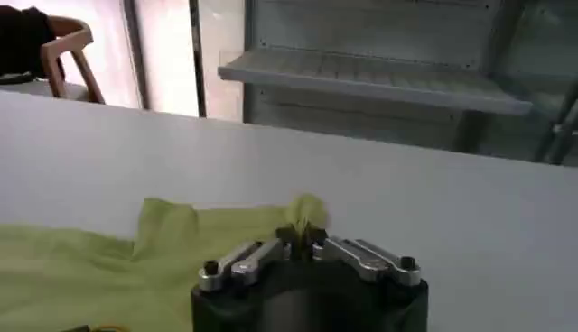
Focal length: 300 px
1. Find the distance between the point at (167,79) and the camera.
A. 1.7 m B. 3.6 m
A. 1.7 m
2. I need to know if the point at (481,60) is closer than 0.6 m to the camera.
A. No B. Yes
A. No
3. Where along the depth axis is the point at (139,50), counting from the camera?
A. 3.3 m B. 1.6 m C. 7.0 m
B. 1.6 m
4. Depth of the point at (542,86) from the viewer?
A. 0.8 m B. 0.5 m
A. 0.8 m
